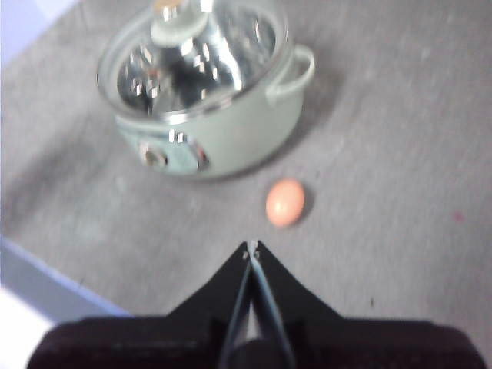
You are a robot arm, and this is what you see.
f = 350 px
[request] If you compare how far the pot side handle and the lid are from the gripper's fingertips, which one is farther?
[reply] the lid
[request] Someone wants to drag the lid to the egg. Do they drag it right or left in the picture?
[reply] right
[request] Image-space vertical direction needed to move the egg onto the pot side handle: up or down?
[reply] up
